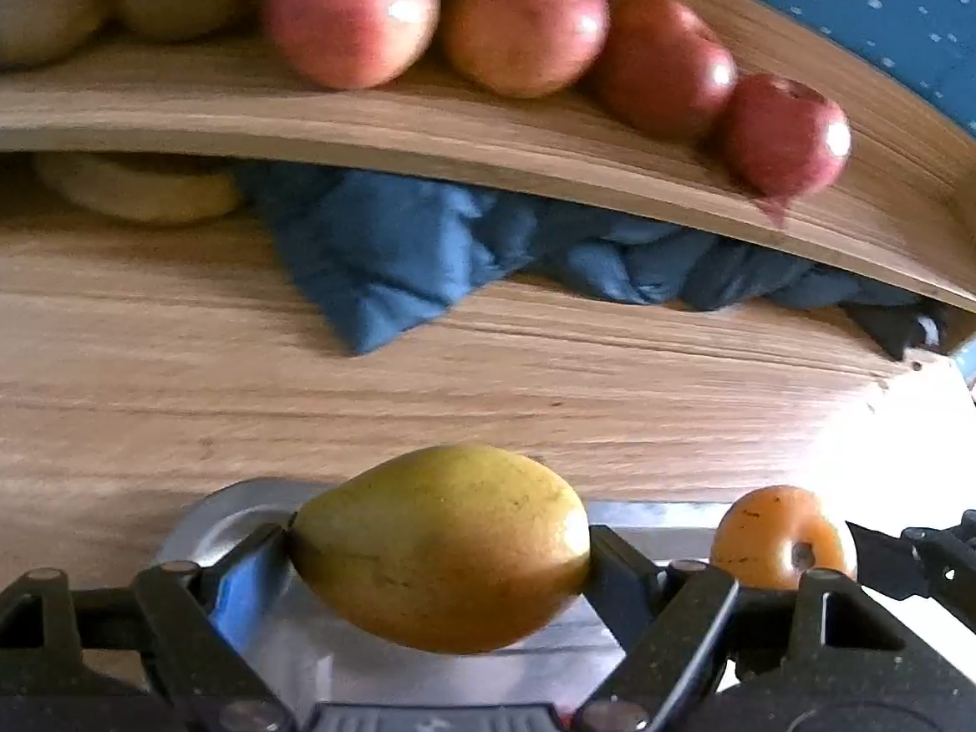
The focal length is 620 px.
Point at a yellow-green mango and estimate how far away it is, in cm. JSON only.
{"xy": [441, 547], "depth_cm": 11.0}
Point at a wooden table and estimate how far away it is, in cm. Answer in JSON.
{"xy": [94, 393], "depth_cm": 20.0}
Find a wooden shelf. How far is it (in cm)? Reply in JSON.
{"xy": [345, 121], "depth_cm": 20.8}
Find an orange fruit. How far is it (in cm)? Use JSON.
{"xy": [784, 547], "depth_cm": 13.4}
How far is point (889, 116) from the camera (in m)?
0.294
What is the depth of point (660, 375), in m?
0.271
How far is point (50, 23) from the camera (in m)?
0.173
